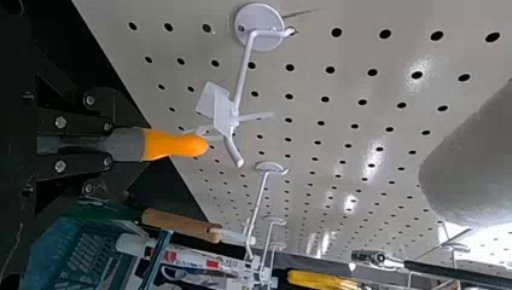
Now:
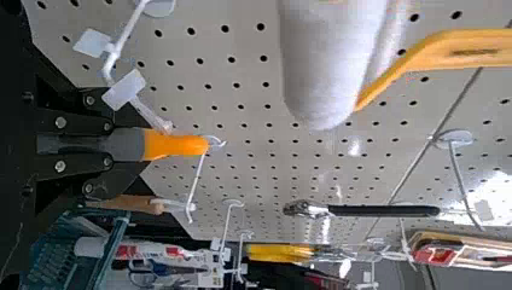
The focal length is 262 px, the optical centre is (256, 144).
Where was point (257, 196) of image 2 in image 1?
[302, 218]
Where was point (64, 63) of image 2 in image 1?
[140, 81]
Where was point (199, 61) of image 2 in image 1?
[287, 95]
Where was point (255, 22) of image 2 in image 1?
[367, 68]
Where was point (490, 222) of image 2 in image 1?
out of view
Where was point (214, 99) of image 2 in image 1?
[290, 132]
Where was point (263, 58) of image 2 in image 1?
[361, 101]
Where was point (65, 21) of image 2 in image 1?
[154, 44]
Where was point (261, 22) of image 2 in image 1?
[374, 68]
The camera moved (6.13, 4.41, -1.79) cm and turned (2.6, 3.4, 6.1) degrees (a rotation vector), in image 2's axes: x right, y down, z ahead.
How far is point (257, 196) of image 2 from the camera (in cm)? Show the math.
In image 1: (302, 218)
Lens distortion: small
With the camera's turn undone = (302, 218) rotated by (-2.6, -3.4, -6.1) degrees = (295, 226)
Disparity in x = 295 - 257 = 38 px
Pixels from centre = 295 - 256 = 39 px
Depth = (focal length × move right - pixels from centre × move ahead) / disparity = (262 × 6.13 - 39 × (-1.79)) / 38 = (1606.06 - (-69.81)) / 38 = 1675.87 / 38 = 44.1 cm
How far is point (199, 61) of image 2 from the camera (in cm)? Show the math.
In image 1: (287, 95)
Lens distortion: small
With the camera's turn undone = (287, 95) rotated by (-2.6, -3.4, -6.1) degrees = (267, 105)
Disparity in x = 267 - 199 = 68 px
Pixels from centre = 267 - 256 = 11 px
Depth = (focal length × move right - pixels from centre × move ahead) / disparity = (262 × 6.13 - 11 × (-1.79)) / 68 = (1606.06 - (-19.69)) / 68 = 1625.75 / 68 = 23.9 cm
